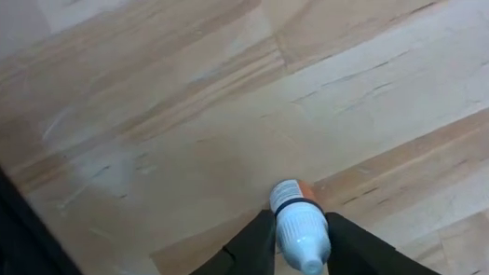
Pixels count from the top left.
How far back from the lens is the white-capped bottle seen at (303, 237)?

8.9 cm

